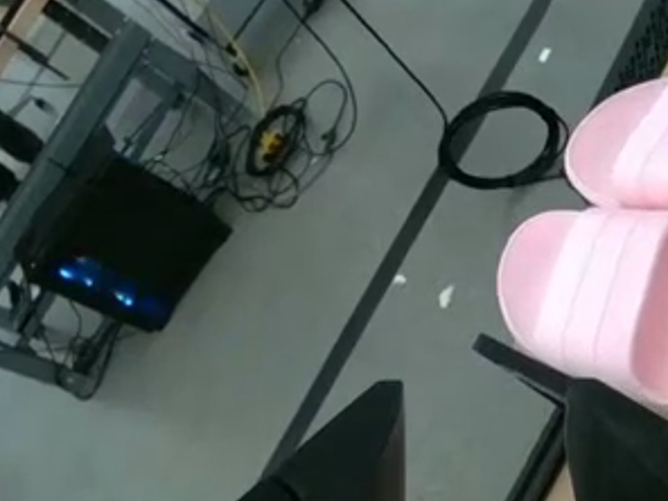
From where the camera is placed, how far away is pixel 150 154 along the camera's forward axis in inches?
112.74

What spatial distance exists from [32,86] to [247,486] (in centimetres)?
151.9

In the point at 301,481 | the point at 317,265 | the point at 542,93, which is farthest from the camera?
the point at 317,265

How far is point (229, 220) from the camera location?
8.665ft

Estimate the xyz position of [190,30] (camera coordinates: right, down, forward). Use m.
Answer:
(-0.545, -0.850, 2.927)

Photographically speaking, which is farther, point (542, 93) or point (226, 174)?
point (226, 174)

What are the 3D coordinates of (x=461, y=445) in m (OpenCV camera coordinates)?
(0.290, 0.443, 1.622)

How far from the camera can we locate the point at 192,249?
2579mm

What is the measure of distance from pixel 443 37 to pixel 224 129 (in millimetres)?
938

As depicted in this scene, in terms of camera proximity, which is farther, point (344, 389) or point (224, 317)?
point (224, 317)

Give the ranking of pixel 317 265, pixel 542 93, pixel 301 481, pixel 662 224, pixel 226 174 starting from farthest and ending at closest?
pixel 226 174 → pixel 317 265 → pixel 542 93 → pixel 662 224 → pixel 301 481

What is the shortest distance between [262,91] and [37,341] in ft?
4.11

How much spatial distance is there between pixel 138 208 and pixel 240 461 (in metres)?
0.89

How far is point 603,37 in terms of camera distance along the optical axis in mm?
1841

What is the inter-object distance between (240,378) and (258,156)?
2.697 feet

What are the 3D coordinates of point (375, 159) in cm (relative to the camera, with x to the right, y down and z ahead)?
(13.2, -27.7, 224.2)

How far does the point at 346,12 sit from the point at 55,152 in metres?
1.12

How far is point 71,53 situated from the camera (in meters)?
2.60

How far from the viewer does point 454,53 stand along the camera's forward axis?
220.7 centimetres

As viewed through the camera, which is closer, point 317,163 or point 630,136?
point 630,136

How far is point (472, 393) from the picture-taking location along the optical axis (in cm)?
165.5

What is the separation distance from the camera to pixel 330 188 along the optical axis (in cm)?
233.7

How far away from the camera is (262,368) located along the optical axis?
2.19 meters
